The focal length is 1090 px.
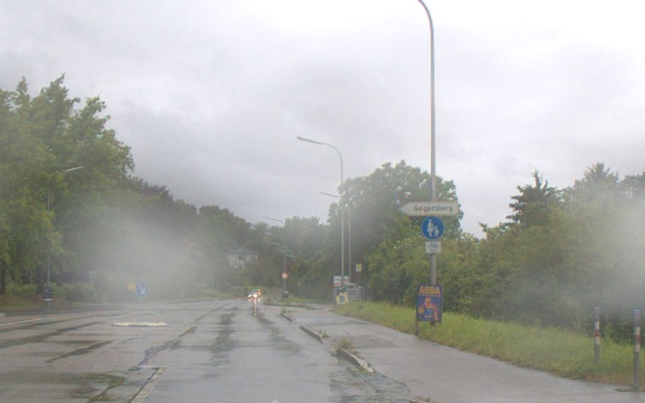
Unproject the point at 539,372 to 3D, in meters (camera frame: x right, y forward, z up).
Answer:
(3.28, 16.63, -2.47)

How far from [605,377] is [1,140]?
45.5 metres

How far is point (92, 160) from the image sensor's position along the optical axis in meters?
77.5

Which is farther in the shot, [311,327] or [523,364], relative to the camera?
[311,327]

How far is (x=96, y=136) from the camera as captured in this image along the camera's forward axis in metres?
77.3

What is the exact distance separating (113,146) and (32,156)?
22865mm

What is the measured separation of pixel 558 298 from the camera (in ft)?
176

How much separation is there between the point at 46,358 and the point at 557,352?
9665 mm

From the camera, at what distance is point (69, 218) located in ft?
255

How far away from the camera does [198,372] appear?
18162 mm

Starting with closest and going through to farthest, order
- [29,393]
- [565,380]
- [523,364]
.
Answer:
[29,393], [565,380], [523,364]

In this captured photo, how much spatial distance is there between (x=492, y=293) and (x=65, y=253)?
2866cm

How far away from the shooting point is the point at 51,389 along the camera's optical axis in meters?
15.0

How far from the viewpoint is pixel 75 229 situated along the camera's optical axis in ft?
259

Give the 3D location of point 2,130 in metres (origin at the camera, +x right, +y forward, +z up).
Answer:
(-17.09, 57.68, 3.63)

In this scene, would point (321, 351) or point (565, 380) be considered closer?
point (565, 380)

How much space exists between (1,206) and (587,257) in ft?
97.1

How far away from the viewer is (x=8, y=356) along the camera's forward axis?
2141 centimetres

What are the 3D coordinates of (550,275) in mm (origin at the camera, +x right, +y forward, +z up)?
(11000, 53266, -3436)

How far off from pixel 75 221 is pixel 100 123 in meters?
7.19

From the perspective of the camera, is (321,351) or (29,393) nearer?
(29,393)

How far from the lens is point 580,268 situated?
5391cm

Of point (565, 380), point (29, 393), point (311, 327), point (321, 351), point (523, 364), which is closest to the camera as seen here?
point (29, 393)
